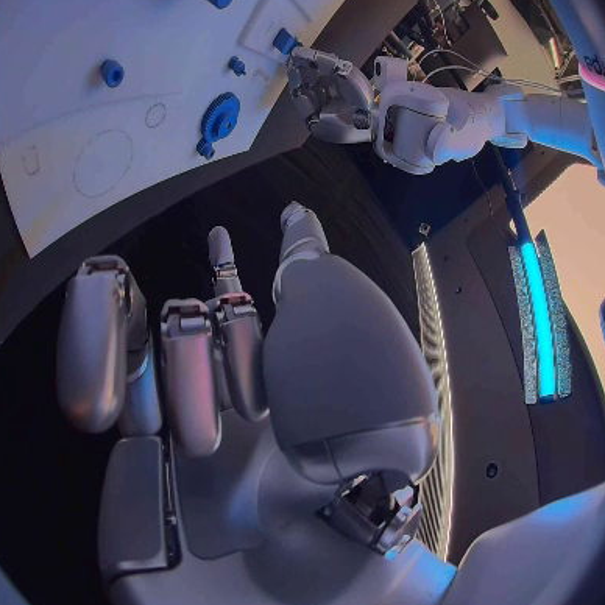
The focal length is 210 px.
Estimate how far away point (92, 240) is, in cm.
20.0
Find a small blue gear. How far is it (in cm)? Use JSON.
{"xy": [219, 122], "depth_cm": 23.1}
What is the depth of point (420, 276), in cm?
206.4
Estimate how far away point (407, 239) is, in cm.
230.5
